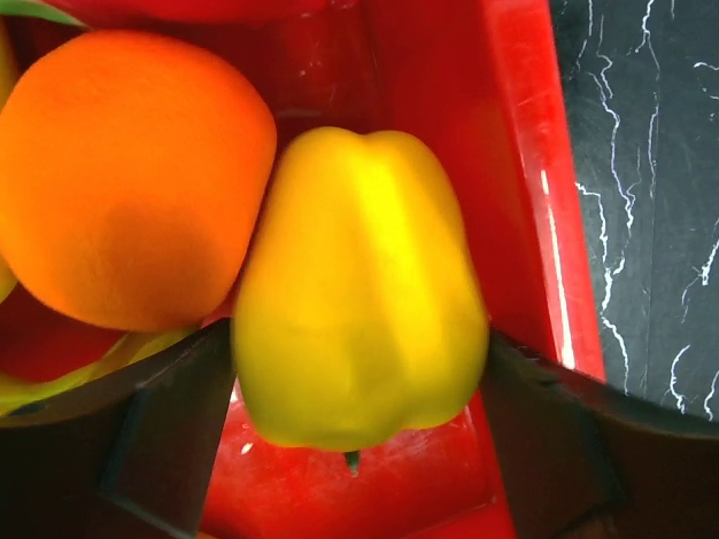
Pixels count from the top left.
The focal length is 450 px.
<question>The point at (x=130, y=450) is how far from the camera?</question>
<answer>7.1 cm.</answer>
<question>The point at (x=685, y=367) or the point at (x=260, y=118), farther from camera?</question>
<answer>The point at (x=685, y=367).</answer>
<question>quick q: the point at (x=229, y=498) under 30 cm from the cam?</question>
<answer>Yes.</answer>
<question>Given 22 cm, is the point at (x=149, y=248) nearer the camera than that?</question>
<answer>Yes.</answer>
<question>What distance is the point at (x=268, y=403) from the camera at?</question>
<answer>10.8 cm.</answer>
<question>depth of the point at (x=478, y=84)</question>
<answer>9.8 cm.</answer>
